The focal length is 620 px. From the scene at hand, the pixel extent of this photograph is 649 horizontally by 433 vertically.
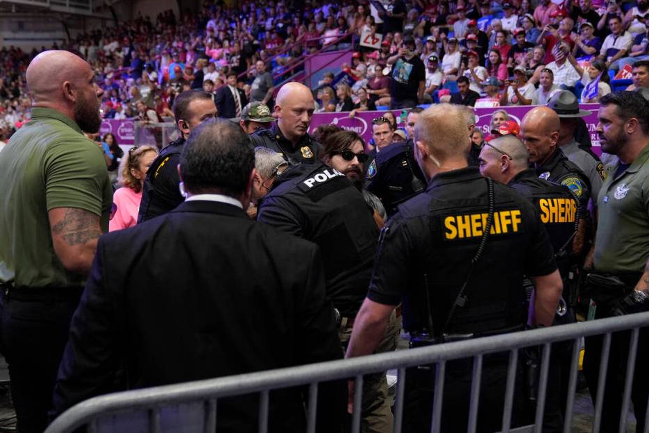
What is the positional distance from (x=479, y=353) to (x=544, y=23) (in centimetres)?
1157

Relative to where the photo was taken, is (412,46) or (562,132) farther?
(412,46)

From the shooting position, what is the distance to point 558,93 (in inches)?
178

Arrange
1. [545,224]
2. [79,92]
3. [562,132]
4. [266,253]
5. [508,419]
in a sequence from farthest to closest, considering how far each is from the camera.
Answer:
[562,132] > [545,224] > [79,92] > [508,419] > [266,253]

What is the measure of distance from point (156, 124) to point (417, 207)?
41.6 ft

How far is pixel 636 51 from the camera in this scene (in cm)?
980

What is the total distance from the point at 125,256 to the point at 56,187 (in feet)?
2.56

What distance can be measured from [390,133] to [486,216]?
4.47 metres

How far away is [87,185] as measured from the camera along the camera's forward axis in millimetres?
2399

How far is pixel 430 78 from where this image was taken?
39.7 feet

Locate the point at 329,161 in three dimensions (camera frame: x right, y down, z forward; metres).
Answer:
(0.03, -0.32, 3.61)

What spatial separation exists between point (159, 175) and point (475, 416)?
230 centimetres

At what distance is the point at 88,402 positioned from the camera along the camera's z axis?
1468 millimetres

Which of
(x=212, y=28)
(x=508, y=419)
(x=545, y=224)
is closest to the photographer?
(x=508, y=419)

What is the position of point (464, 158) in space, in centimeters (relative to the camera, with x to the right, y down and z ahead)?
(57, -24, 251)

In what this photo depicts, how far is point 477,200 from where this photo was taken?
95.3 inches

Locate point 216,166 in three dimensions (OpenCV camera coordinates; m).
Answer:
(-0.32, -0.15, 1.82)

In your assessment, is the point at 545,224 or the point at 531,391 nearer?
the point at 531,391

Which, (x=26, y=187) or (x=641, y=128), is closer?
(x=26, y=187)

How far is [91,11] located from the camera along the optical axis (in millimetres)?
32194

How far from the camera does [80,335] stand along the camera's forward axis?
5.91 ft

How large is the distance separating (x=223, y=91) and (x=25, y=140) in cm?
937

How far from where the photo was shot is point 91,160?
7.96ft
